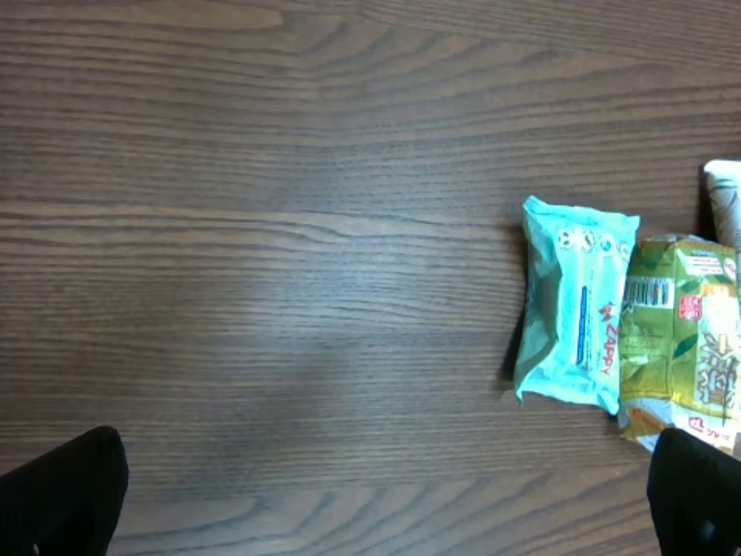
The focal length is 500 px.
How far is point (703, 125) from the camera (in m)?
0.370
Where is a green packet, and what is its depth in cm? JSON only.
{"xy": [680, 315], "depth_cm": 31.5}
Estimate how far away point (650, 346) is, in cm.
32.9
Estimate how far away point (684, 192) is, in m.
0.362
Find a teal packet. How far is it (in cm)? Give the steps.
Position in the image: (581, 238)
Edge pixels: (560, 399), (582, 208)
Size in pixels = sqrt((582 - 560)^2 + (399 - 208)^2) = 192 px
Real size: about 11.9 cm
Depth = focal length * real size / size in pixels = 500 * 11.9 / 192 = 31.0 cm
